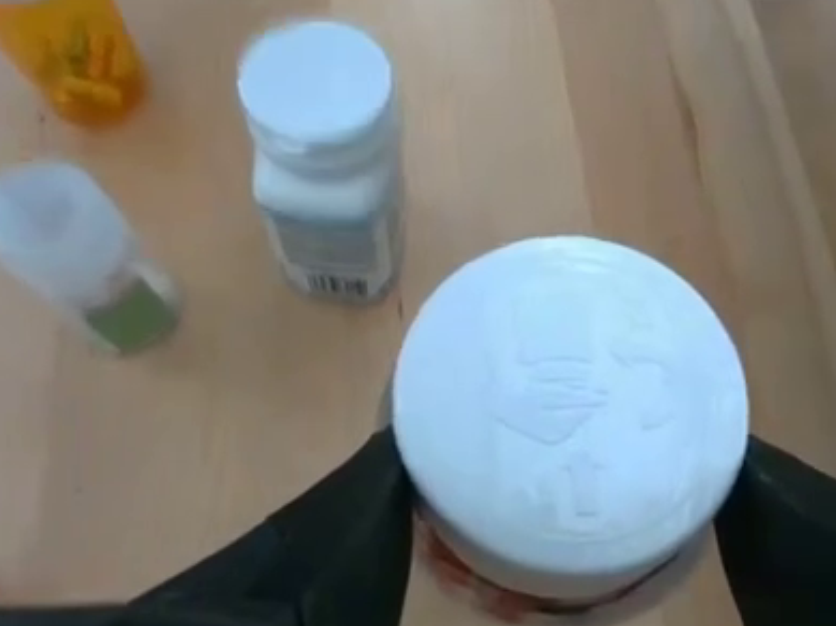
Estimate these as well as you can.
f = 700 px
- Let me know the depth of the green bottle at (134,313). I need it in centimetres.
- Around 21.0 centimetres.
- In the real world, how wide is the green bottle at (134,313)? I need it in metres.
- I'd estimate 0.030 metres.
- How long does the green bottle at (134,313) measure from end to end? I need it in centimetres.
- Roughly 6.4 centimetres.
